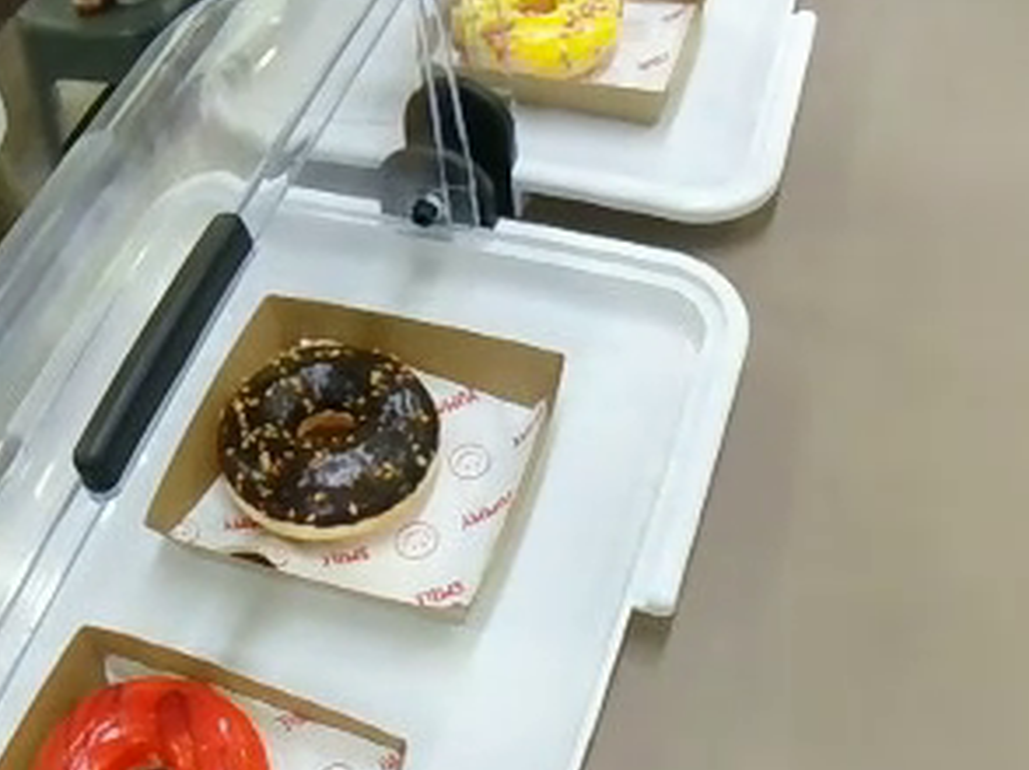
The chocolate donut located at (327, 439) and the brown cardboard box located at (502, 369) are 86 mm apart.
